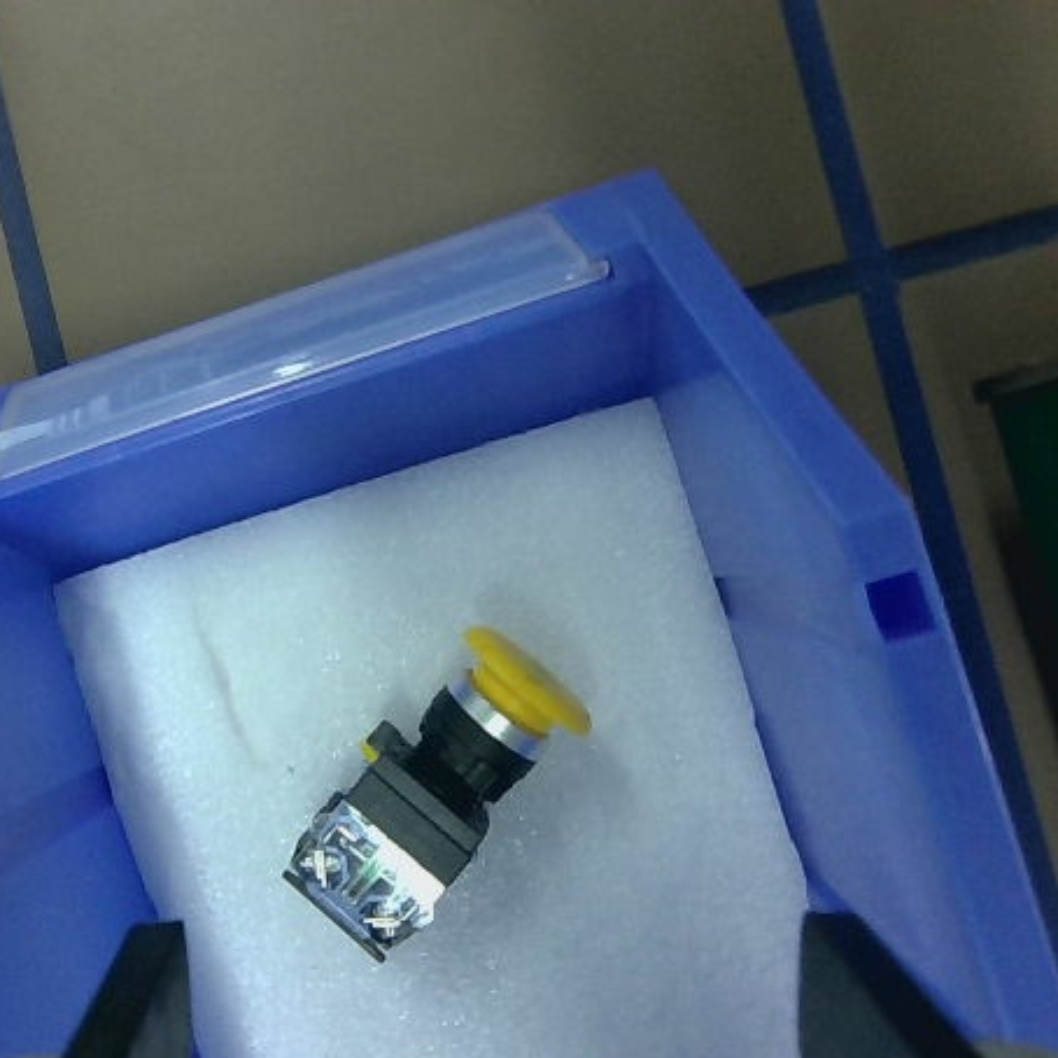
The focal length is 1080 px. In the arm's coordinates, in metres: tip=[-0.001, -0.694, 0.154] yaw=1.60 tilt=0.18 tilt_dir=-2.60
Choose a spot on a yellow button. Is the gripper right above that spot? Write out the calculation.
Yellow button: pixel (443, 781)
Spot straight below the gripper: (496, 818)
Error right in the picture ≈ -0.013 m
Error up in the picture ≈ 0.009 m
Picture right, in the arm's axes = (cos(yaw), sin(yaw)) = (cos(1.60), sin(1.60)) = (-0.029, 1.000)
Picture up, in the arm's axes = (-sin(yaw), cos(yaw)) = (-1.000, -0.029)
Move = error right · picture right + error up · picture up = -0.013 · (-0.029, 1.000) + 0.009 · (-1.000, -0.029) = (-0.009, -0.013) m
New position = tip + move = (-0.001, -0.694) + (-0.009, -0.013) = (-0.010, -0.707) m
Distance to move = √((-0.009)² + (-0.013)²) = 0.016 m
Lined up (within 0.02 m)? 0.016 < 0.02, so yes
